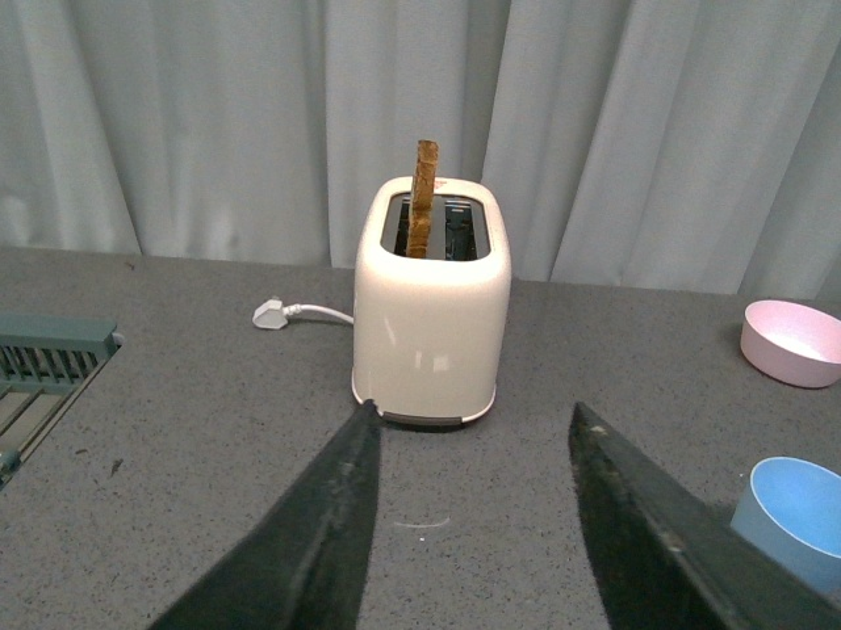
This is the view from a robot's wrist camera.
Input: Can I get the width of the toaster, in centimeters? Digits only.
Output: 12.1
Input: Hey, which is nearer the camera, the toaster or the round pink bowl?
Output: toaster
